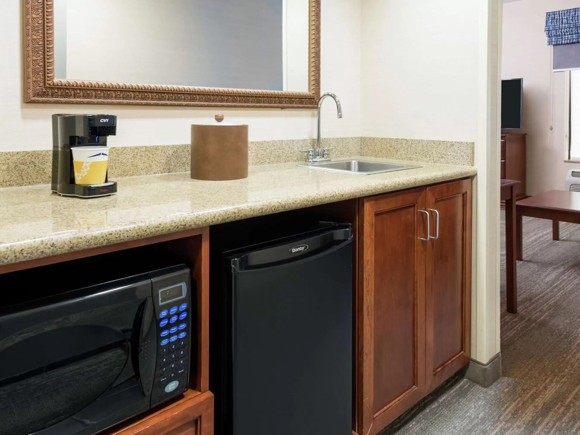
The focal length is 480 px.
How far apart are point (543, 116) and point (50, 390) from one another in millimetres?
6194

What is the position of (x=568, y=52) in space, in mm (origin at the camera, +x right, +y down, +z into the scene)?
(3143, -1866, 5443)

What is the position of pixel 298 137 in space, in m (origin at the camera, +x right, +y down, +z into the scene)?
(0.03, -0.35, 2.08)

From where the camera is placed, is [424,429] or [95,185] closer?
[95,185]

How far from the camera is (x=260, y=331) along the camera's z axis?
1.15 meters

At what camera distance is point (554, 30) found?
17.9 ft

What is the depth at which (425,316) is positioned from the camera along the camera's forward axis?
1.72 m

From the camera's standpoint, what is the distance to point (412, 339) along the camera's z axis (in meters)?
1.68

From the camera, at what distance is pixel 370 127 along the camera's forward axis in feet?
7.54

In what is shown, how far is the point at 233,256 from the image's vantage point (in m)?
1.10

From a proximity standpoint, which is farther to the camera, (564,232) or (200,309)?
(564,232)

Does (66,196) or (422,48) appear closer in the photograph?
(66,196)

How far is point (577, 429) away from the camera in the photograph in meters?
1.66

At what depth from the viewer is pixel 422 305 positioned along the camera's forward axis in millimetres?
1703

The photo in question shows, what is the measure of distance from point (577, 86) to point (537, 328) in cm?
428

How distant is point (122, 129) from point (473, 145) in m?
1.30

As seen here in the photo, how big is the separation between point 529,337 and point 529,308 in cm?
40

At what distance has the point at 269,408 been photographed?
1.20m

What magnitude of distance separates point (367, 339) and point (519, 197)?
5.20 meters

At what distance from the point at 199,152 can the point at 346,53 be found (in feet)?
3.40

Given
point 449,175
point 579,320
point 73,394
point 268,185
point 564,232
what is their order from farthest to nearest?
point 564,232 > point 579,320 > point 449,175 > point 268,185 > point 73,394

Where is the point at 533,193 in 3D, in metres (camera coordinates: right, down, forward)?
(3.01, -0.30, 5.97)

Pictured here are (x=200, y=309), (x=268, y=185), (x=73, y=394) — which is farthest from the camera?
(x=268, y=185)
